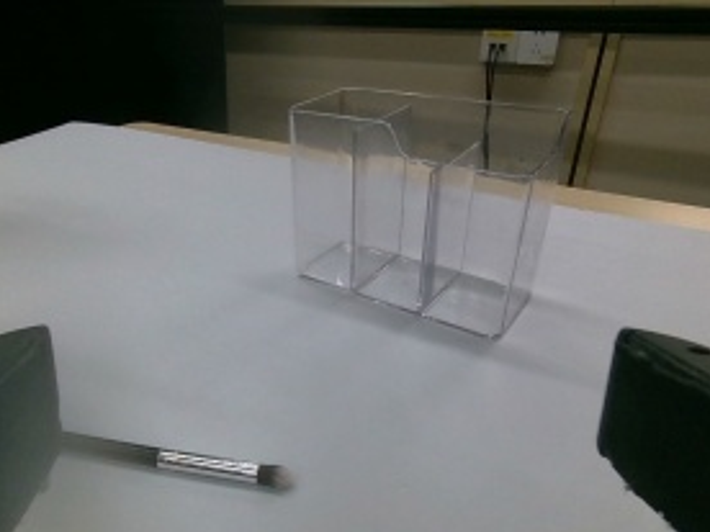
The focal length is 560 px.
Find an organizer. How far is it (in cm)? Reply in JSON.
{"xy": [428, 170], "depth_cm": 25.8}
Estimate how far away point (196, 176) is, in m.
0.513
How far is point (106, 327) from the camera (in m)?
0.308
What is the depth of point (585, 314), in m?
0.294
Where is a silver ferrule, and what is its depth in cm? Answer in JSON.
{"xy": [204, 466], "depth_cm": 21.7}
